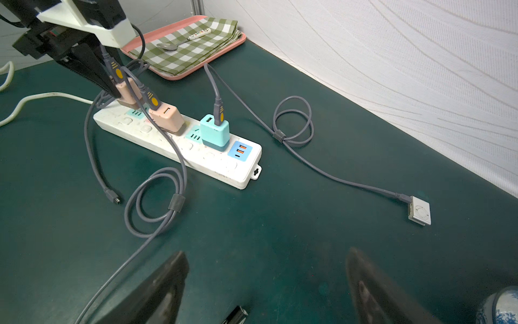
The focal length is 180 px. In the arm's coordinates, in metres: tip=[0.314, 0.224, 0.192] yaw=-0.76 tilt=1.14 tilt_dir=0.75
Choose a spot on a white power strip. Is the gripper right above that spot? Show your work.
White power strip: at (231, 165)
Going straight down, the gripper lands at: (249, 293)
Gap right in the image ≈ -0.043 m
Gap up in the image ≈ 0.161 m
Image right, in the arm's axes = (cos(yaw), sin(yaw)) = (cos(-0.76), sin(-0.76)) = (0.725, -0.689)
Image up, in the arm's axes = (-sin(yaw), cos(yaw)) = (0.689, 0.725)
Move = gap right × image right + gap up × image up = -0.043 × (0.725, -0.689) + 0.161 × (0.689, 0.725) = (0.080, 0.146) m
New position = tip + move = (0.314, 0.224) + (0.080, 0.146) = (0.394, 0.370) m
Distance to move = √(0.080² + 0.146²) = 0.166 m
Lined up (within 0.02 m)? 0.166 ≥ 0.02, so no
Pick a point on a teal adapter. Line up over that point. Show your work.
Teal adapter: at (214, 134)
Going straight down, the gripper lands at: (249, 293)
Gap right in the image ≈ -0.071 m
Gap up in the image ≈ 0.191 m
Image right, in the arm's axes = (cos(yaw), sin(yaw)) = (cos(-0.76), sin(-0.76)) = (0.725, -0.689)
Image up, in the arm's axes = (-sin(yaw), cos(yaw)) = (0.689, 0.725)
Move = gap right × image right + gap up × image up = -0.071 × (0.725, -0.689) + 0.191 × (0.689, 0.725) = (0.080, 0.187) m
New position = tip + move = (0.314, 0.224) + (0.080, 0.187) = (0.394, 0.411) m
Distance to move = √(0.080² + 0.187²) = 0.203 m
Lined up before moving (within 0.02 m)? 0.203 ≥ 0.02, so no
